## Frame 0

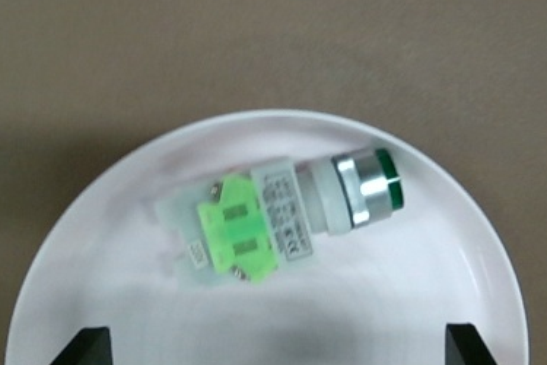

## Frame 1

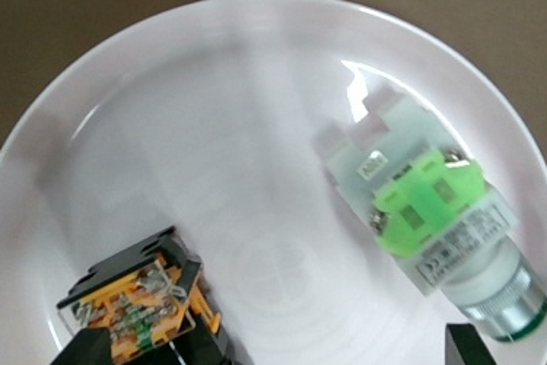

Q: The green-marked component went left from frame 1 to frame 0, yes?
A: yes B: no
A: A
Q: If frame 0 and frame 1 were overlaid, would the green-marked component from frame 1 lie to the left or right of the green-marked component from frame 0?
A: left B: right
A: B
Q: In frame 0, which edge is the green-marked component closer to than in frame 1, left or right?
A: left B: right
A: A
